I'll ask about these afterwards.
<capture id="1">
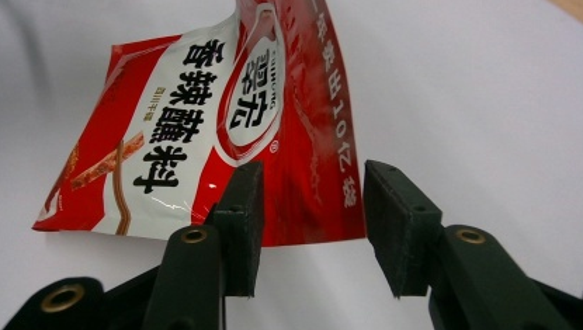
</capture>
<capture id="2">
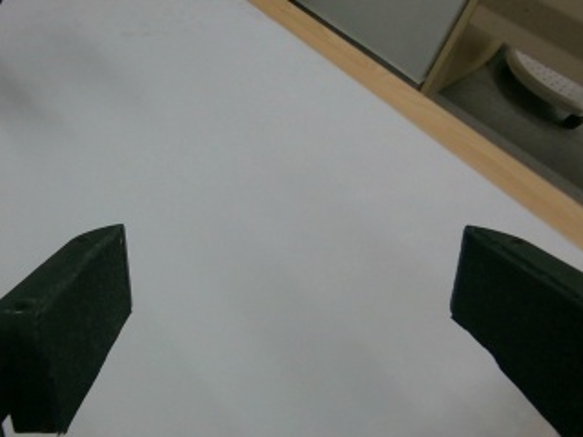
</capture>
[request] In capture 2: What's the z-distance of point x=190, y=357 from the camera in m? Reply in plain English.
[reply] The distance between the lens and point x=190, y=357 is 0.240 meters.
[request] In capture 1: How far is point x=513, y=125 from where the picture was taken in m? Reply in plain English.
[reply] The distance from the camera to point x=513, y=125 comes out to 0.227 meters.
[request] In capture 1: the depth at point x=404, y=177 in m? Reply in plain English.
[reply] The camera depth at point x=404, y=177 is 0.089 meters.
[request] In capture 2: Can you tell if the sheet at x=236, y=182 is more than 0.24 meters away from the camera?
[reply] yes
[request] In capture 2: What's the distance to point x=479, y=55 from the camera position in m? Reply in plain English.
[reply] Point x=479, y=55 lies at roughly 1.669 meters from the camera.
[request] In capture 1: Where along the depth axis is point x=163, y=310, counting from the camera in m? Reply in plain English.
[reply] The camera is separated from point x=163, y=310 by 0.050 meters.
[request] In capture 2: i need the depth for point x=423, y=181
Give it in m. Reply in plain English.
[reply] Seen from the camera, point x=423, y=181 lies at a depth of 0.381 meters.
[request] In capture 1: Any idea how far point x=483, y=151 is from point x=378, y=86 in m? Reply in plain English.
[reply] The distance from point x=483, y=151 to point x=378, y=86 is 0.089 meters.
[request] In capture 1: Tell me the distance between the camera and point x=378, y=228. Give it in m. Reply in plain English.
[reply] The camera sees point x=378, y=228 at a depth of 0.089 meters.
